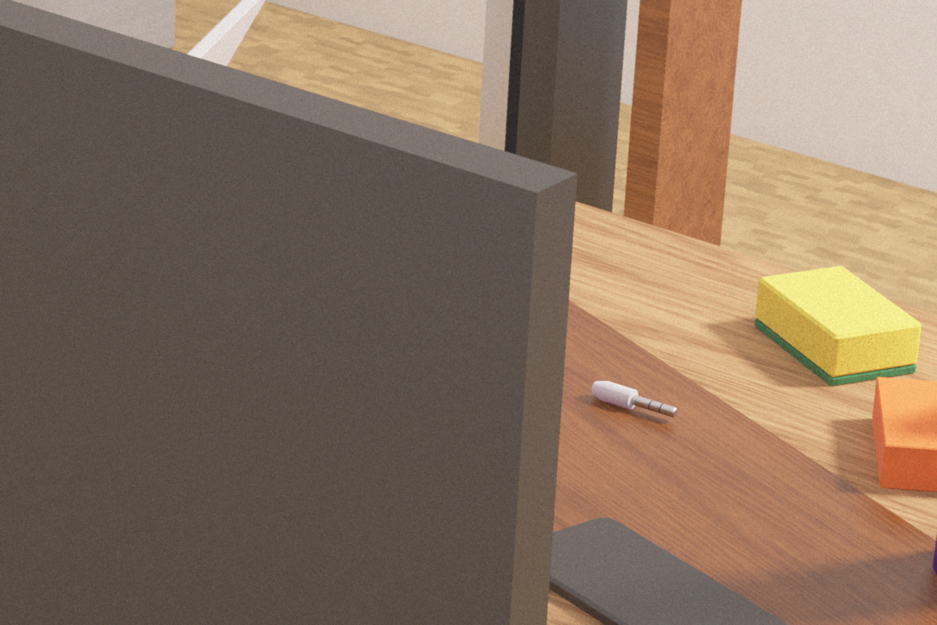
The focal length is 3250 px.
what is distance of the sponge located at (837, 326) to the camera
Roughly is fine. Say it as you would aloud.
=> Seven feet.
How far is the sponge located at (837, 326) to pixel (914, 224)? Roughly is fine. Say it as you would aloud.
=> Nine feet.
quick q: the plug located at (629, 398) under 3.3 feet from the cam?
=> No.
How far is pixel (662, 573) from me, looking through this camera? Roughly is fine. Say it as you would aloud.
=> Six feet.
